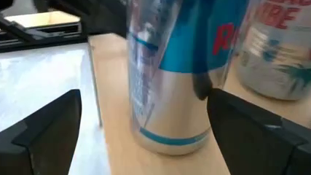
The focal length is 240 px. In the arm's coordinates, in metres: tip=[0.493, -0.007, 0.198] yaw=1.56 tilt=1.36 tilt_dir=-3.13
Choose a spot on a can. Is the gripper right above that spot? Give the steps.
Can: pixel (170, 50)
Spot straight below the gripper: (144, 166)
Gap right in the image ≈ 0.010 m
Gap up in the image ≈ 0.000 m
Image right, in the arm's axes = (cos(yaw), sin(yaw)) = (cos(1.56), sin(1.56)) = (0.011, 1.000)
Image up, in the arm's axes = (-sin(yaw), cos(yaw)) = (-1.000, 0.011)
Move = gap right × image right + gap up × image up = 0.010 × (0.011, 1.000) + 0.000 × (-1.000, 0.011) = (0.000, 0.010) m
Goal = tip + move = (0.493, -0.007) + (0.000, 0.010) = (0.493, 0.003) m
Length of the move = √(0.000² + 0.010²) = 0.010 m
Lined up (within 0.02 m)? 0.010 < 0.02, so yes
